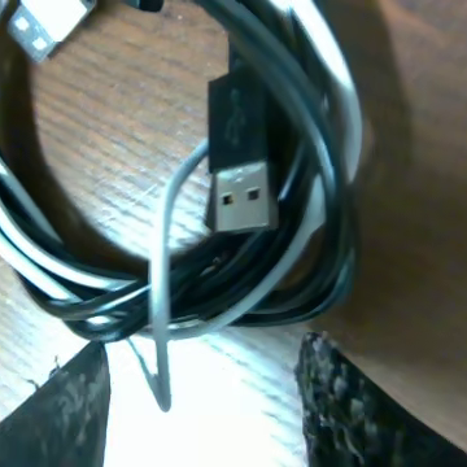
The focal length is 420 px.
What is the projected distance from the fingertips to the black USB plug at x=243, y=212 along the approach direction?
0.010 m
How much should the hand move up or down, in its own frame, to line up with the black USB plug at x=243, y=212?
0.038 m up
